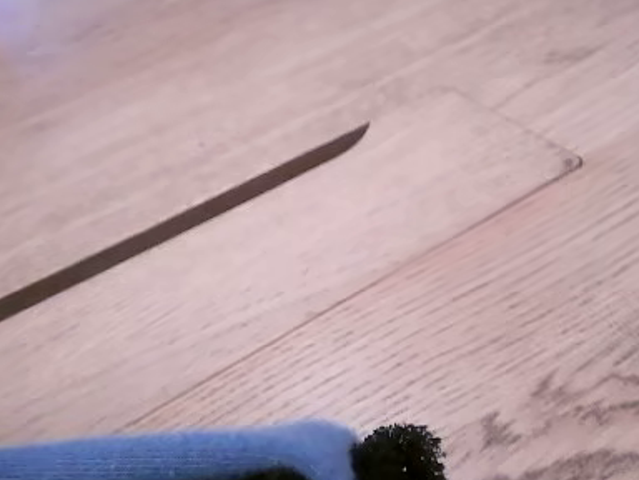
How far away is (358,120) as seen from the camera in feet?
0.842

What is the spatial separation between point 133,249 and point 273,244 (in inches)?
2.18

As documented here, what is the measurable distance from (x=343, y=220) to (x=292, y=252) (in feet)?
0.077

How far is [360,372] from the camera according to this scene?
0.163 m

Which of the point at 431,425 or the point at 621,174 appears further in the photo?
the point at 621,174

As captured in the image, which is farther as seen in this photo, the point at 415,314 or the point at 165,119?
the point at 165,119

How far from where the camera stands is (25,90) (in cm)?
33.3

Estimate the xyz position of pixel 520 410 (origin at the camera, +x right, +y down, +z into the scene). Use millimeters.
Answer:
(52, 44, 147)

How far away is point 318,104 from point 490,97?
0.077m

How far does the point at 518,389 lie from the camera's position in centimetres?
15.2

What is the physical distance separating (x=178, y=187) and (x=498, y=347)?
147 millimetres

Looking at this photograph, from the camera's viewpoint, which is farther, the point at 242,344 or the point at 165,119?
the point at 165,119

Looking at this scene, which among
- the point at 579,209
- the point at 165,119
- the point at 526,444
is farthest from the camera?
the point at 165,119

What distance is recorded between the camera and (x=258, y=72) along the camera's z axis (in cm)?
30.5

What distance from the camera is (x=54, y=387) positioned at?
174 millimetres

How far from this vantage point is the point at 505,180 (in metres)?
0.213

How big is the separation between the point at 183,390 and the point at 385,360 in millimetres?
61

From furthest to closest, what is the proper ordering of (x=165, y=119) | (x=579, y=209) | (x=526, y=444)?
(x=165, y=119) → (x=579, y=209) → (x=526, y=444)

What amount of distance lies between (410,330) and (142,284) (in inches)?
3.84

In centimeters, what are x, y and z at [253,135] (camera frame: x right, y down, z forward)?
(-3.0, -4.8, 26.1)

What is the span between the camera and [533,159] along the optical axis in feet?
0.718

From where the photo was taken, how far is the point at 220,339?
0.179 meters

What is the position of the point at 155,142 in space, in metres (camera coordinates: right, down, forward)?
(-0.078, -0.047, 0.270)
